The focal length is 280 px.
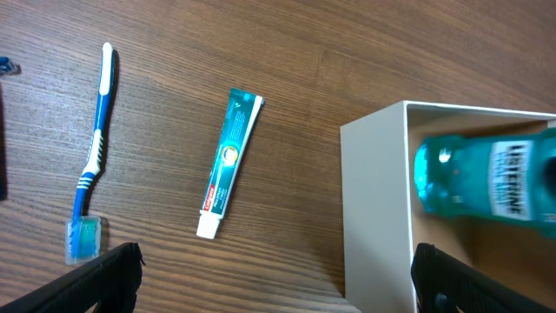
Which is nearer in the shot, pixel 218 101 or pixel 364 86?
pixel 218 101

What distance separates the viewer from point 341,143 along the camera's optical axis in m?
0.303

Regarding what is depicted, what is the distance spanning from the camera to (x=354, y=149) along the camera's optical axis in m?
0.277

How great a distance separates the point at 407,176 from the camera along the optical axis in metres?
0.203

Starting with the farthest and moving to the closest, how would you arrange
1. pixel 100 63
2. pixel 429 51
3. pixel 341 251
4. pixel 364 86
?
1. pixel 429 51
2. pixel 364 86
3. pixel 341 251
4. pixel 100 63

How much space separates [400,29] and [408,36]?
0.045 feet

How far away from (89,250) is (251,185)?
144 millimetres

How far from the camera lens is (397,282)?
20.8 cm

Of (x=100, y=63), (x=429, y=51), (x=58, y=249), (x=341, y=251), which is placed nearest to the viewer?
(x=58, y=249)

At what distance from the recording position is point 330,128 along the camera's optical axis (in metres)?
0.309

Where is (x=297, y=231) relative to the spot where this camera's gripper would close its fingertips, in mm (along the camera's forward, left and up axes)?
(191, -20, -42)

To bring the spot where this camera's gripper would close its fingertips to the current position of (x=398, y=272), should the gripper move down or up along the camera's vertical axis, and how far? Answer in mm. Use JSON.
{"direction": "down", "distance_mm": 52}

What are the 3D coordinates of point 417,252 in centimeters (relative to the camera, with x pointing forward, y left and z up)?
(9.3, -4.6, -3.2)

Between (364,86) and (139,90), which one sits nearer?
(139,90)

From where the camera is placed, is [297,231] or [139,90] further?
[297,231]

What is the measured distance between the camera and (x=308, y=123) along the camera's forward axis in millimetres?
303

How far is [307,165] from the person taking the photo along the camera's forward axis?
297 millimetres

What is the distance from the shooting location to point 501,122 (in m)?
0.280

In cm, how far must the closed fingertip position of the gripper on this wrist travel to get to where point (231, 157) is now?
17.2

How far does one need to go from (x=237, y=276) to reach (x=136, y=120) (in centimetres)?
17.2

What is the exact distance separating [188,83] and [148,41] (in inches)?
2.07

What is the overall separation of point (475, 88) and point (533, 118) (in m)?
0.124

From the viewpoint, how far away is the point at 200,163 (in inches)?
10.49

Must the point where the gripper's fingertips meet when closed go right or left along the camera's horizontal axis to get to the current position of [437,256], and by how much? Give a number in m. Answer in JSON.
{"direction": "right", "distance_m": 0.047}

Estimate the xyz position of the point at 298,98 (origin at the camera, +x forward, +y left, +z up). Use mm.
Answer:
(303, -21, 63)

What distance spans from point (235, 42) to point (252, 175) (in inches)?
5.42

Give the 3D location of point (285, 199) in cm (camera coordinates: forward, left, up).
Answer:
(28.6, -0.7, -4.3)
